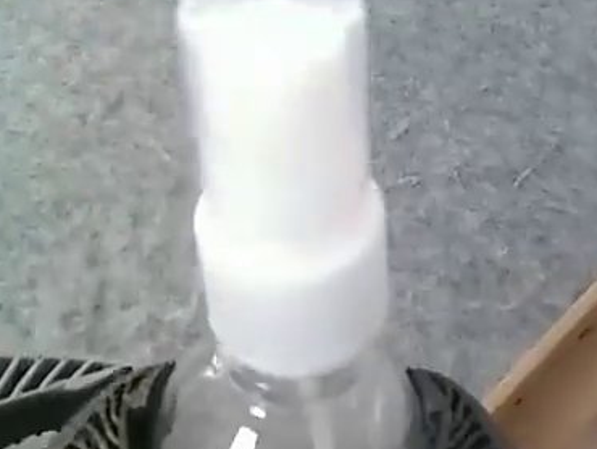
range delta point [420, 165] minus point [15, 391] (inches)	11
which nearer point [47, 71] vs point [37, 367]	point [37, 367]
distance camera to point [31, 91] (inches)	17
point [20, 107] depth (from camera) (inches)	17
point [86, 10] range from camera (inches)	19
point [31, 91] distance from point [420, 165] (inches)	9
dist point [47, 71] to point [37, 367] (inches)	13
